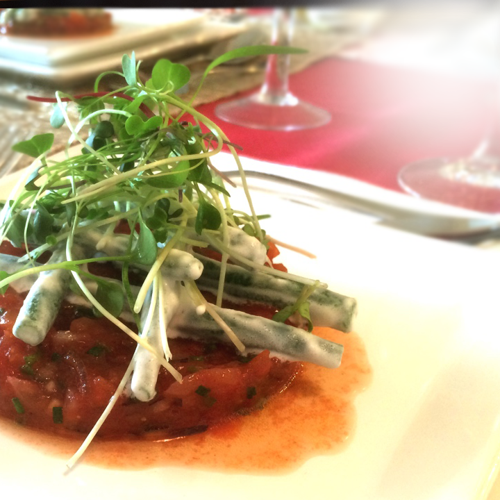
| the wine glass at (275, 92) aperture needed | 3.0in. |
| the green leaf at (252, 53)-the wine glass base at (272, 114) closer to camera | The green leaf. |
| larger in reality the green leaf at (252, 53) or the wine glass base at (272, 114) | The wine glass base. |
| distance from camera to the wine glass at (275, 92) | 21.7in. |
